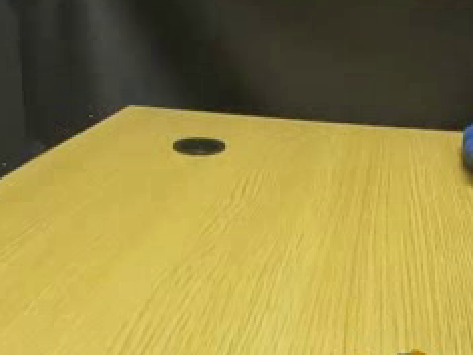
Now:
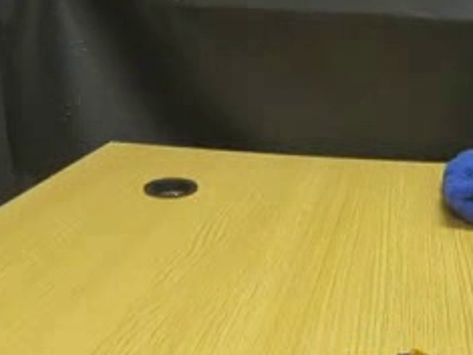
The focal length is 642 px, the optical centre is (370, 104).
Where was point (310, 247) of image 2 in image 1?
[344, 200]
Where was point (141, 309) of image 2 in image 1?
[191, 253]
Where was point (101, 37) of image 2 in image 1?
[123, 3]
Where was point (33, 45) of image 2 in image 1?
[52, 10]
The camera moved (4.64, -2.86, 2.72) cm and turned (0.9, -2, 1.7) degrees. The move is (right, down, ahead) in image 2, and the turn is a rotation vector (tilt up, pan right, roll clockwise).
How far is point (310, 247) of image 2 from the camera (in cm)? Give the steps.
Match in image 1: (344, 200)
Lens distortion: too large to triangulate
Depth ≈ 48.9 cm
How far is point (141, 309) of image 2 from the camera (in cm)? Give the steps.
Match in image 1: (191, 253)
Lens distortion: too large to triangulate
Depth ≈ 37.3 cm
